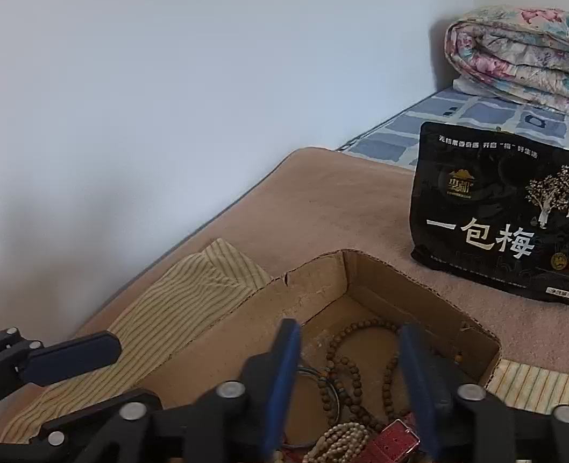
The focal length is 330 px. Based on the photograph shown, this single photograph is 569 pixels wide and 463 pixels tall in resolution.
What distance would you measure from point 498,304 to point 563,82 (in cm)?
83.8

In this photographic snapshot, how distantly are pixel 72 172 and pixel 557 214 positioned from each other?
0.524 m

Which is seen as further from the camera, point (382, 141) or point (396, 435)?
point (382, 141)

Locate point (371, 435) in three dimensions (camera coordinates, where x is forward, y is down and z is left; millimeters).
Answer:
(201, 147, -57)

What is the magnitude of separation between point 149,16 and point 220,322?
376mm

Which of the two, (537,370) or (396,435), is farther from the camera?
(537,370)

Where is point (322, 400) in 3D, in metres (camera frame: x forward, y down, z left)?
(0.235, 0.132, -0.026)

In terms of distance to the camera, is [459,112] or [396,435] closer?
[396,435]

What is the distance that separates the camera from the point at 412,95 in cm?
84.1

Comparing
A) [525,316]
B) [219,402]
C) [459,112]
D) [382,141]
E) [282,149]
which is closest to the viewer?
[219,402]

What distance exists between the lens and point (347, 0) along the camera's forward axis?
0.552 m

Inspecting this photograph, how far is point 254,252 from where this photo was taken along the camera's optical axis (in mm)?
413

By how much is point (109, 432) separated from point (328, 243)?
1.164 ft

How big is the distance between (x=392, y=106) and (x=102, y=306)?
78.5 centimetres

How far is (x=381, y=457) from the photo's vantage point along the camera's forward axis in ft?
0.486

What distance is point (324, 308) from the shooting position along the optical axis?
0.309m

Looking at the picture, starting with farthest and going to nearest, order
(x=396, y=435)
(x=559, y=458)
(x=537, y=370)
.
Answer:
(x=537, y=370)
(x=396, y=435)
(x=559, y=458)

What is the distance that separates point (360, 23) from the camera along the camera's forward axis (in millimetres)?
603

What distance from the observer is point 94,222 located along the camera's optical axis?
1.252ft

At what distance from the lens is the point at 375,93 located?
0.719 m

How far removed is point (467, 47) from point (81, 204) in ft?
3.362

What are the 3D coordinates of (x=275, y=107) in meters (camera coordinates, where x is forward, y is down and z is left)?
(0.535, -0.209, 0.020)

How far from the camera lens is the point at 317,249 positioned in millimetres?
396
